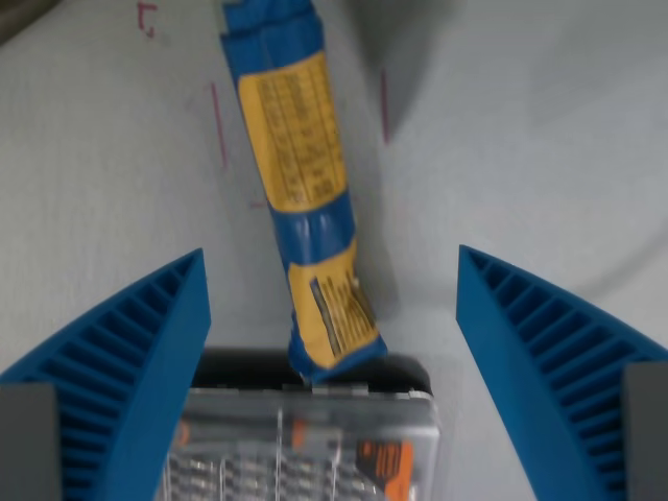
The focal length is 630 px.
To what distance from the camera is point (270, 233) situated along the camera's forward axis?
0.267 m

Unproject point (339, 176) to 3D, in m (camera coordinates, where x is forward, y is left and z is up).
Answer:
(0.228, -0.001, 0.029)

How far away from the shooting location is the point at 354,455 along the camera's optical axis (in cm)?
28.6

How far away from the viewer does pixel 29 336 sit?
28.4 centimetres

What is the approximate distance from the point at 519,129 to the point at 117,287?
0.181 m

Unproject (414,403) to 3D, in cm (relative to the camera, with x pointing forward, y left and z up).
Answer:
(28.4, -3.5, -6.6)

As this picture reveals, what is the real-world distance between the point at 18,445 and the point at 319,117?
153 millimetres

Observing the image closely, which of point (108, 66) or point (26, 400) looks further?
point (108, 66)

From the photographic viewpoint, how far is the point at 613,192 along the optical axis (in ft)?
0.863

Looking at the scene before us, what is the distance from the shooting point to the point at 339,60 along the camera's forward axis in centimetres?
23.9

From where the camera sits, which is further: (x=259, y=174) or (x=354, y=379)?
(x=354, y=379)

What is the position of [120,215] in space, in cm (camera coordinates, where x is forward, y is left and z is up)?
(26.2, 9.0, 1.7)

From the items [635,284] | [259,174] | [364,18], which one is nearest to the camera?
[364,18]

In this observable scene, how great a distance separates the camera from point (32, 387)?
0.296 ft

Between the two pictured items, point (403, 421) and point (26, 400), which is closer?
point (26, 400)

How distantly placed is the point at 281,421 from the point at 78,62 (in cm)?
16.9

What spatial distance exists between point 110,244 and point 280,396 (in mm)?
98

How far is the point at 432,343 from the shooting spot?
29.1 cm

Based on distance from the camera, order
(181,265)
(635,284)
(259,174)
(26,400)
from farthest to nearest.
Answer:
1. (635,284)
2. (259,174)
3. (181,265)
4. (26,400)

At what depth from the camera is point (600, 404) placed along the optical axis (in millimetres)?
98

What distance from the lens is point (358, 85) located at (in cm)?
24.3

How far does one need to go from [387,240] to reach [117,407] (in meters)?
0.180

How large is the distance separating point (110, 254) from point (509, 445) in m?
0.210
